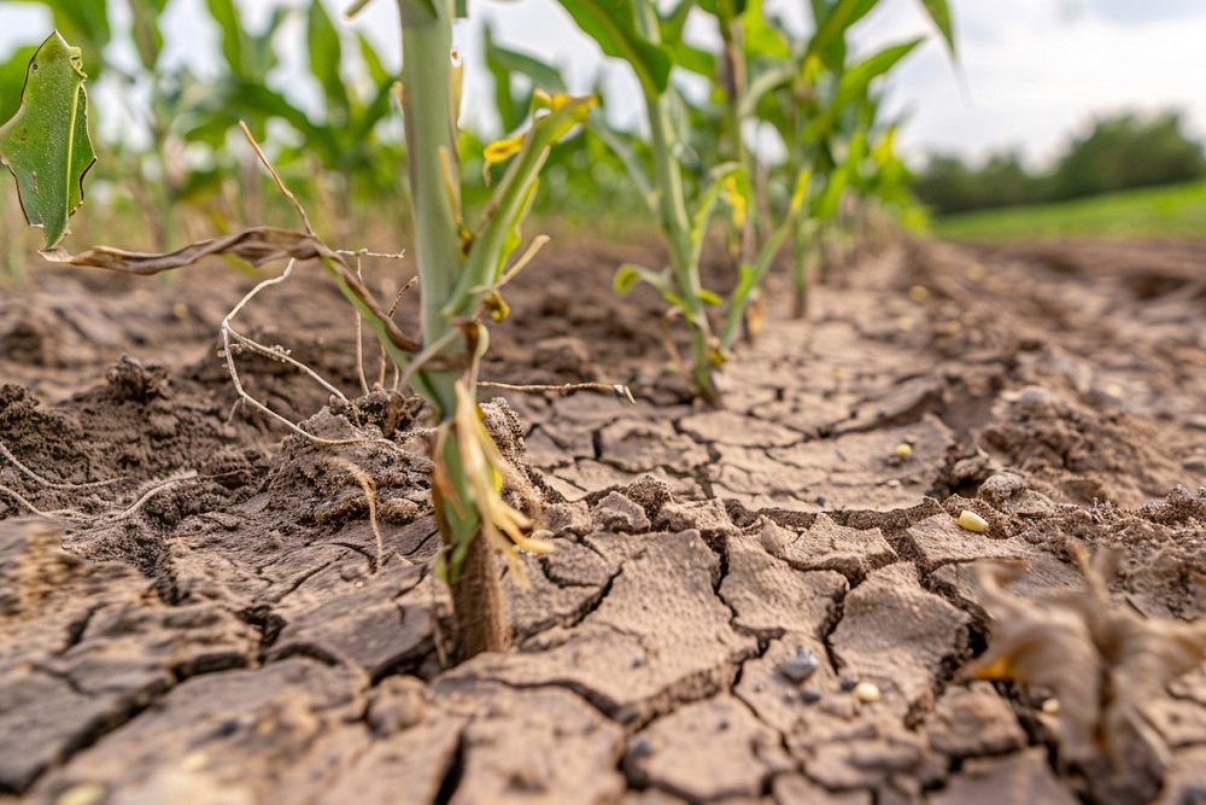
- What would a ruler say the dried twig at (x=563, y=388) is, lengthwise? Measure in centimetres. Answer in a sentence.
- The actual length of the dried twig at (x=563, y=388) is close to 7 cm.
- What is the longest measurement of the exposed root at (x=370, y=501)? Measure in centimetres. Answer in a sentence.
- The true length of the exposed root at (x=370, y=501), not its pixel size, is 5 cm.
